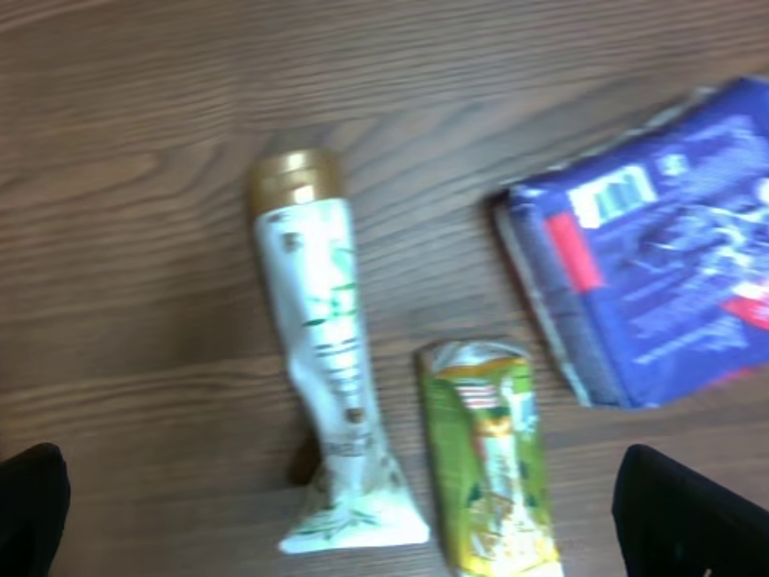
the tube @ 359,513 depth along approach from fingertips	10.6 cm
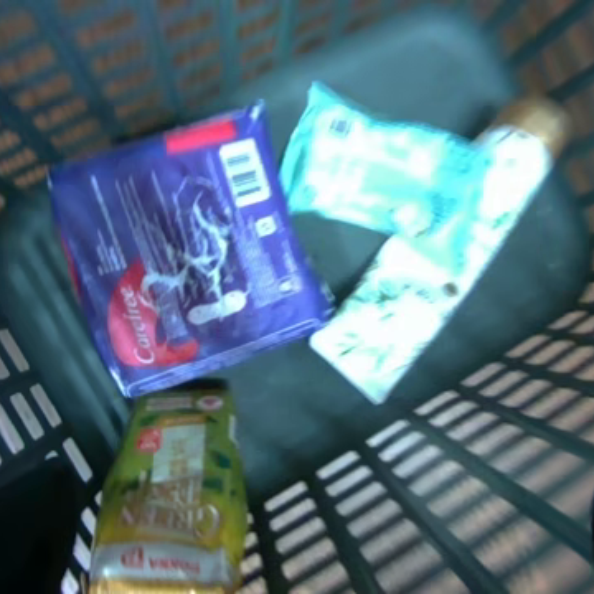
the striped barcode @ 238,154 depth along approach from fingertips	21.9 cm
